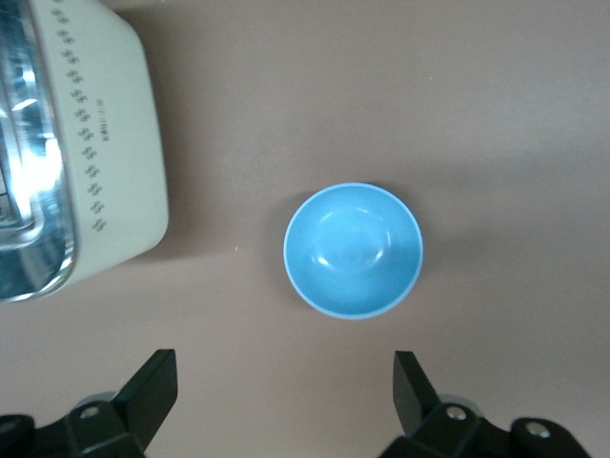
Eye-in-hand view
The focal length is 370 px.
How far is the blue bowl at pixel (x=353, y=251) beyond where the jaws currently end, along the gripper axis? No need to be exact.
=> 24 cm
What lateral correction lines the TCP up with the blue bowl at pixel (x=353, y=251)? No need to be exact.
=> 6 cm to the right
